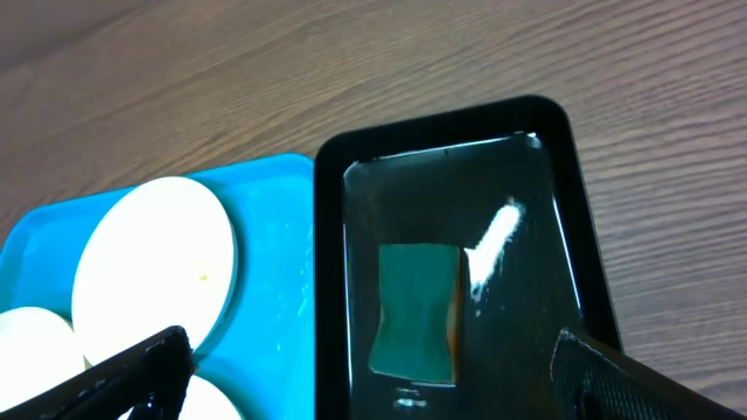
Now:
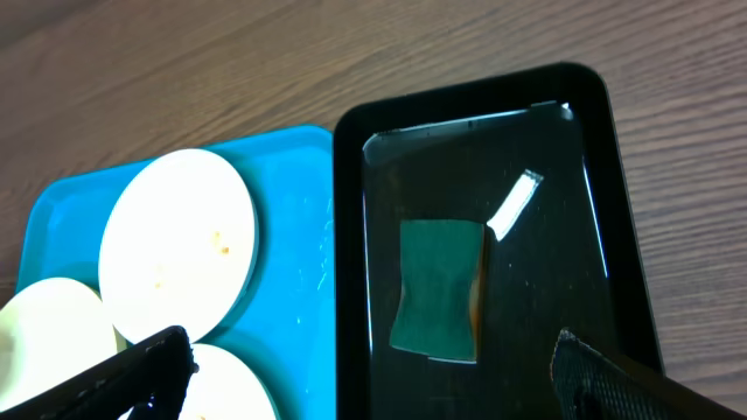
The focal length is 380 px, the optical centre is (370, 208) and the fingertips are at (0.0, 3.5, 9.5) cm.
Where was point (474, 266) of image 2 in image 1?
[451, 289]
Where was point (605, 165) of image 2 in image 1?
[571, 190]
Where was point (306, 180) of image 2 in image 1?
[287, 207]
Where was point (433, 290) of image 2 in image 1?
[411, 314]
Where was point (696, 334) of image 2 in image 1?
[663, 351]
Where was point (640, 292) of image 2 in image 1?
[607, 312]
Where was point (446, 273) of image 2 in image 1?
[423, 297]
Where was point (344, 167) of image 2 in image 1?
[325, 193]
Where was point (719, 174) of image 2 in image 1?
[676, 198]
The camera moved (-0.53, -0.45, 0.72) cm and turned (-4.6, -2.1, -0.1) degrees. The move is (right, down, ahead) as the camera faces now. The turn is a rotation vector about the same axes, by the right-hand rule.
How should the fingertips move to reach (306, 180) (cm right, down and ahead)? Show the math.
In image 1: (287, 207)
Lens distortion: small
Corrected for the turn = (287, 207) rotated by (4.6, 2.1, 0.1) degrees = (301, 176)
Disparity in x = 301 - 306 = -5 px, too small to triangulate
Depth ~ 34.0 cm
Right of the camera = (x - centre x) * depth / focal length = (306 - 370) * 34.0 / 380 = -5.7 cm
Down from the camera = (y - centre y) * depth / focal length = (180 - 208) * 34.0 / 380 = -2.5 cm
From the fingertips = (right, down, depth) - fingertips = (-5.7, -2.5, 34.0) - (0.0, 3.5, 9.5) = (-5.7, -6.0, 24.5) cm
Would the fingertips close on that exact spot? no
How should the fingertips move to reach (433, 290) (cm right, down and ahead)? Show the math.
In image 1: (411, 314)
Lens distortion: small
Corrected for the turn = (411, 314) rotated by (4.6, 2.1, 0.1) degrees = (424, 282)
Disparity in x = 424 - 433 = -9 px, too small to triangulate
Depth ~ 25.5 cm
Right of the camera = (x - centre x) * depth / focal length = (433 - 370) * 25.5 / 380 = 4.2 cm
Down from the camera = (y - centre y) * depth / focal length = (290 - 208) * 25.5 / 380 = 5.5 cm
From the fingertips = (right, down, depth) - fingertips = (4.2, 5.5, 25.5) - (0.0, 3.5, 9.5) = (4.2, 2.0, 16.0) cm
Would the fingertips close on that exact spot? no
